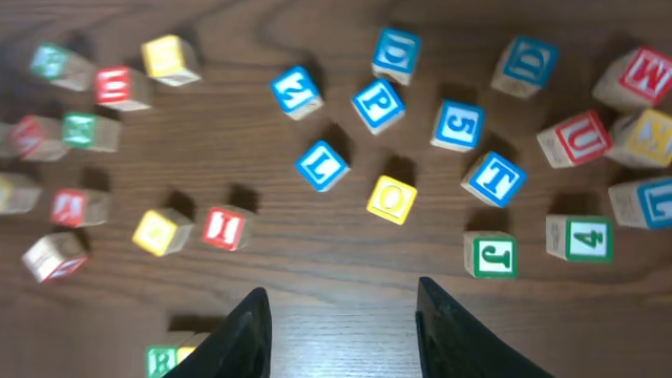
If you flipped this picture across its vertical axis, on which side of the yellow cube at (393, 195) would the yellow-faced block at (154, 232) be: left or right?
Right

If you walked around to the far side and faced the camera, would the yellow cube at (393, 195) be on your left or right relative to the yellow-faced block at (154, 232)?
Left

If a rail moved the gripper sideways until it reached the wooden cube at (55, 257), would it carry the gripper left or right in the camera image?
Left

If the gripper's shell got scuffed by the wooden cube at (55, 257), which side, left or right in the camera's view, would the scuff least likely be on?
Right

